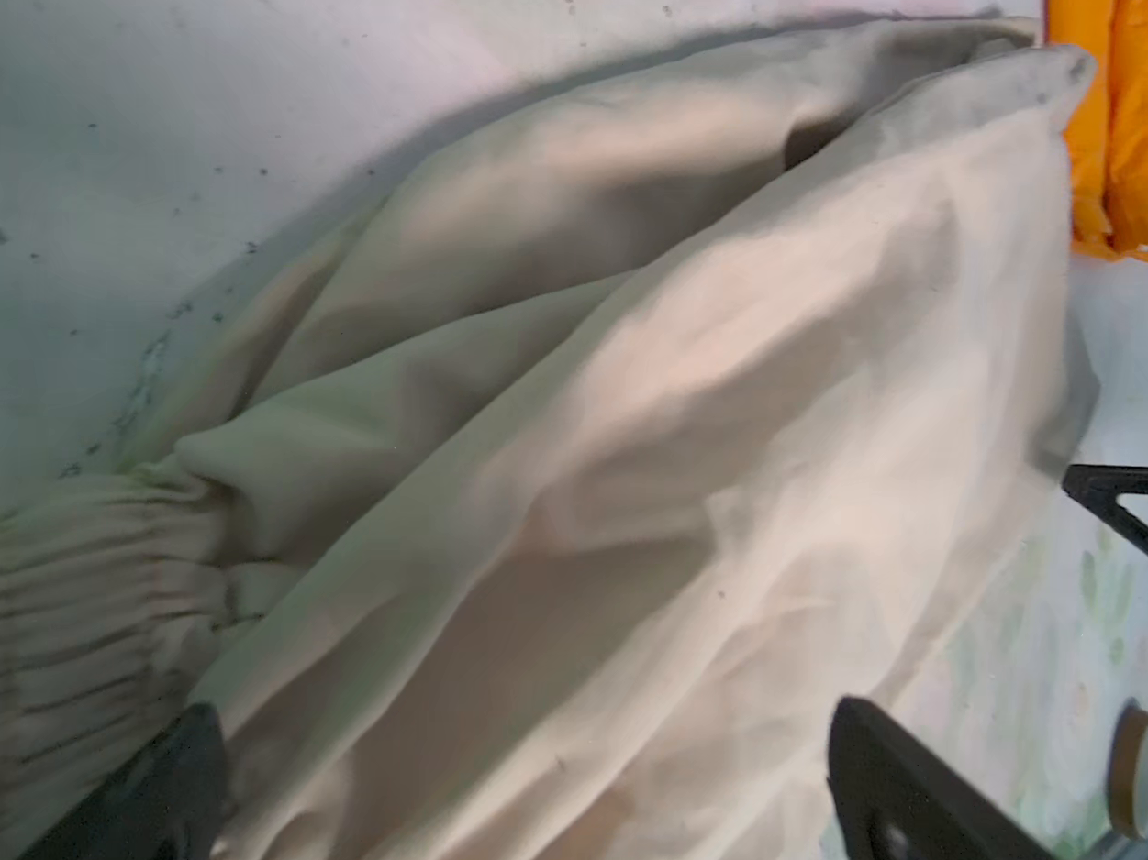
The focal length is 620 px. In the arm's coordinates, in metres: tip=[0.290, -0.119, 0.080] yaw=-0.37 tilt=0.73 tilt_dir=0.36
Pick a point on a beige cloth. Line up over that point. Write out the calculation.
Beige cloth: at (586, 479)
Going straight down, the gripper lands at: (426, 648)
Error right in the image ≈ 0.044 m
Error up in the image ≈ 0.026 m
Image right, in the arm's axes = (cos(yaw), sin(yaw)) = (cos(-0.37), sin(-0.37)) = (0.932, -0.362)
Image up, in the arm's axes = (-sin(yaw), cos(yaw)) = (0.362, 0.932)
Move = error right * image right + error up * image up = 0.044 * (0.932, -0.362) + 0.026 * (0.362, 0.932) = (0.050, 0.008) m
New position = tip + move = (0.290, -0.119) + (0.050, 0.008) = (0.340, -0.111) m
Length of the move = sqrt(0.050^2 + 0.008^2) = 0.051 m
Lined up before the move (within 0.02 m)? 0.051 >= 0.02, so no
